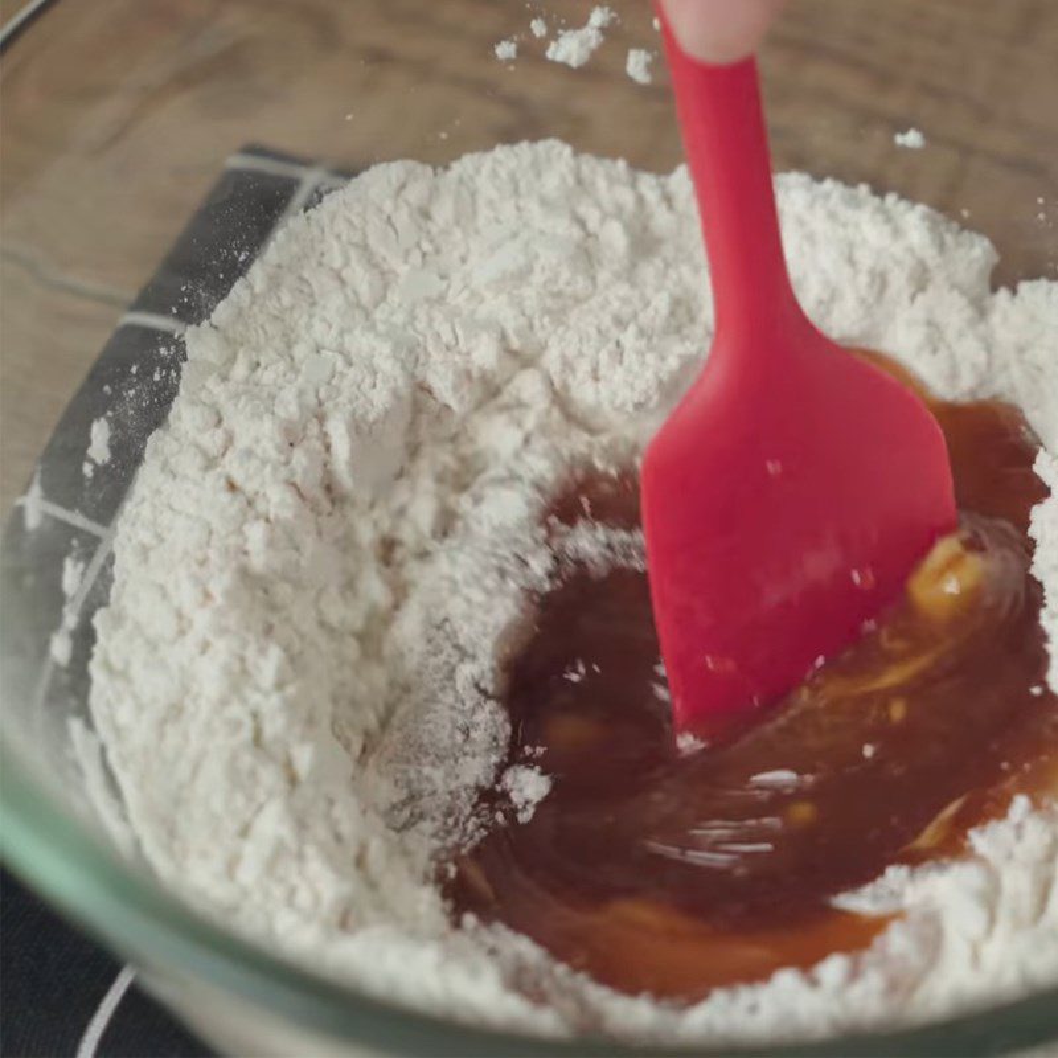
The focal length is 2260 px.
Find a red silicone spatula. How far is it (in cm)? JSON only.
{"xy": [774, 450], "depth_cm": 40.3}
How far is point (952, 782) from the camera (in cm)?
39.2
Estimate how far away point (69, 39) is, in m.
0.424
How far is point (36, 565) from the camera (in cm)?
40.3
